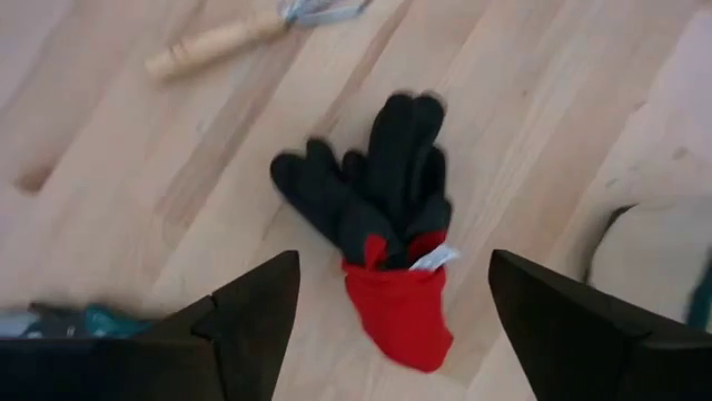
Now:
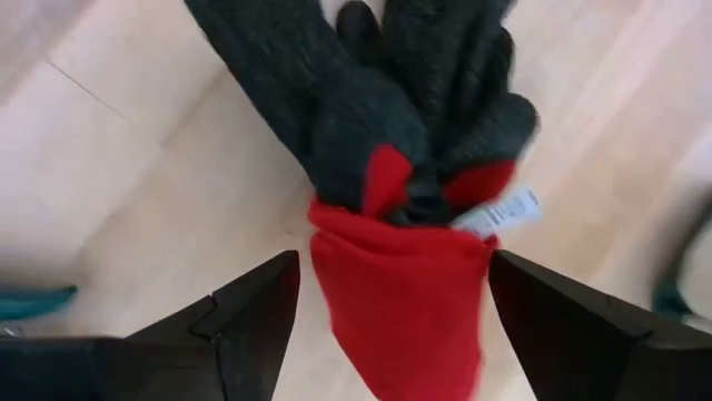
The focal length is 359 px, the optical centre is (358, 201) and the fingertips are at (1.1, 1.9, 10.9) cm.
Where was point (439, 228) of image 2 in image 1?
[404, 270]
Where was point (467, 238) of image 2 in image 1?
[421, 273]
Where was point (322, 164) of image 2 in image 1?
[344, 246]
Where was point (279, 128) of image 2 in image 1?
[323, 231]
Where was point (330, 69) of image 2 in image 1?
[343, 204]
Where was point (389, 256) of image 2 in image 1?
[384, 286]
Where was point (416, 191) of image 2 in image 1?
[390, 252]
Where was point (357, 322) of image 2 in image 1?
[374, 319]
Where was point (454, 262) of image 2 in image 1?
[416, 286]
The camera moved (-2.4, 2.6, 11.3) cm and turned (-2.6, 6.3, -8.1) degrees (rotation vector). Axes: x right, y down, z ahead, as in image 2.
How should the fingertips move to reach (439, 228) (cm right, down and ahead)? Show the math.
In image 1: (404, 270)
Lens distortion: small
With the camera's turn undone = (404, 270) rotated by (2.6, -6.3, 8.1) degrees = (355, 256)
Parallax in x = 355 - 439 = -84 px
Pixels from centre = 355 - 358 = -3 px
Depth = (focal length * move right - pixels from centre * move ahead) / parallax = (359 * (-2.4) - (-3) * 11.3) / (-84) = (-861.6 - (-33.9)) / (-84) = -827.7 / (-84) = 9.9 cm
Right of the camera = (x - centre x) * depth / focal length = (439 - 358) * 9.9 / 359 = 2.2 cm
Down from the camera = (y - centre y) * depth / focal length = (228 - 201) * 9.9 / 359 = 0.7 cm
Offset = (right, down, depth) - fingertips = (2.2, 0.7, 9.9) - (1.1, 1.9, 10.9) = (1.1, -1.2, -1.0) cm
Is that point where the fingertips would close? maybe
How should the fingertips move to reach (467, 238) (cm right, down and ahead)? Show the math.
In image 1: (421, 273)
Lens distortion: small
With the camera's turn undone = (421, 273) rotated by (2.6, -6.3, 8.1) degrees = (371, 261)
Parallax in x = 371 - 467 = -96 px
Pixels from centre = 371 - 358 = 13 px
Depth = (focal length * move right - pixels from centre * move ahead) / parallax = (359 * (-2.4) - 13 * 11.3) / (-96) = (-861.6 - 146.9) / (-96) = -1008.5 / (-96) = 10.5 cm
Right of the camera = (x - centre x) * depth / focal length = (467 - 358) * 10.5 / 359 = 3.2 cm
Down from the camera = (y - centre y) * depth / focal length = (238 - 201) * 10.5 / 359 = 1.1 cm
Offset = (right, down, depth) - fingertips = (3.2, 1.1, 10.5) - (1.1, 1.9, 10.9) = (2.1, -0.8, -0.4) cm
Is that point where the fingertips would close? maybe
